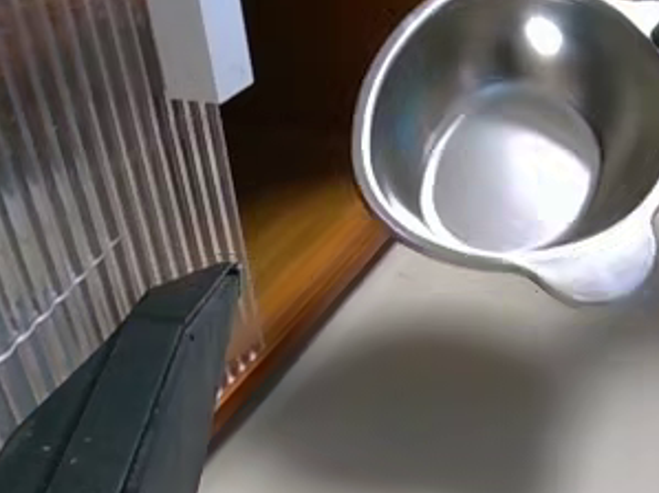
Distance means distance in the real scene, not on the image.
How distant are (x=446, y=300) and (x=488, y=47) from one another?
0.11 m

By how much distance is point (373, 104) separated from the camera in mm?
328

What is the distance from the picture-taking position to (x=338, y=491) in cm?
29.7

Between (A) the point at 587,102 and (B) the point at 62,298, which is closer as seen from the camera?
(B) the point at 62,298

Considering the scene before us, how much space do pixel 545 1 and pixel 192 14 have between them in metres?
0.15

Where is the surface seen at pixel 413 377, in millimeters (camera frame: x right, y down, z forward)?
(33, 52, 341)

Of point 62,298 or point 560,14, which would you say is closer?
point 62,298

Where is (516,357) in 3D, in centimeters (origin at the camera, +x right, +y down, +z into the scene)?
(7.6, 4.5, 34.3)

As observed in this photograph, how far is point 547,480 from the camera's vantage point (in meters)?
0.29

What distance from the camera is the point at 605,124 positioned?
334 mm

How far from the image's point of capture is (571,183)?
333 mm

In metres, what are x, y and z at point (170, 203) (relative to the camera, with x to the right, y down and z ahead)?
(-0.049, -0.013, 0.279)

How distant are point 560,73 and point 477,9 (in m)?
0.04

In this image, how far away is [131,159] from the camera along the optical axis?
26.1cm

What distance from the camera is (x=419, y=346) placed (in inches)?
14.04

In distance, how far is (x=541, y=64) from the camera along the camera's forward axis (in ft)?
1.13

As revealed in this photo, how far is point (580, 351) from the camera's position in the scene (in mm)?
340

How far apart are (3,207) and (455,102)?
7.44 inches

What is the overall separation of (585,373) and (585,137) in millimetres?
94

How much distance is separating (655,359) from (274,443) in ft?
0.49
